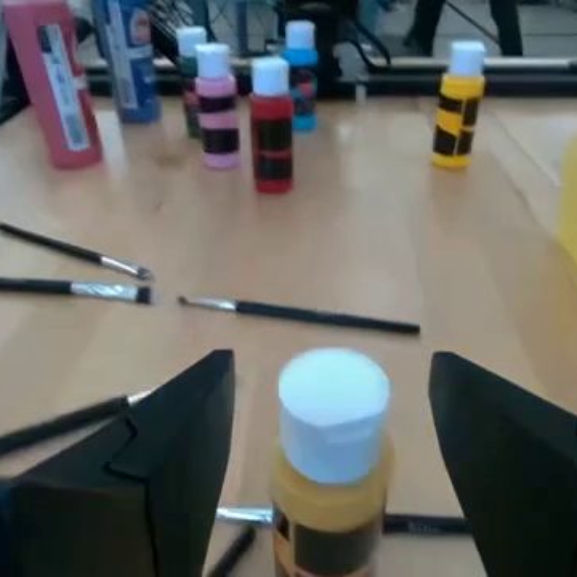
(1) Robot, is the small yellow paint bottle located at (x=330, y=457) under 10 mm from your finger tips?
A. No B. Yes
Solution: A.
